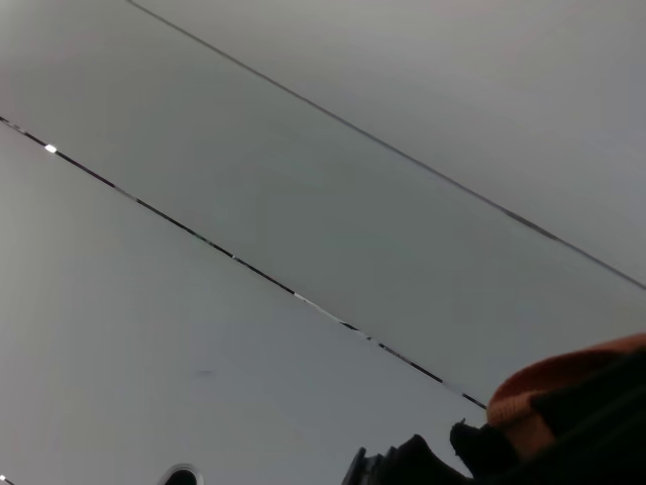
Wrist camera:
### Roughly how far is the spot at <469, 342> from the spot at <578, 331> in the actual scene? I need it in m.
They're about 0.158 meters apart.

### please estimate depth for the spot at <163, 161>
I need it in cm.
Around 81.7 centimeters.

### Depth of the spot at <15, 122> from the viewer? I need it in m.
0.958 meters, roughly.

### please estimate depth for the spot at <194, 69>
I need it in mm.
Approximately 633 millimeters.

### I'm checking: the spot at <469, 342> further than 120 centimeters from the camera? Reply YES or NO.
NO.

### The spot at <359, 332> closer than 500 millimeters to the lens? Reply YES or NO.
NO.

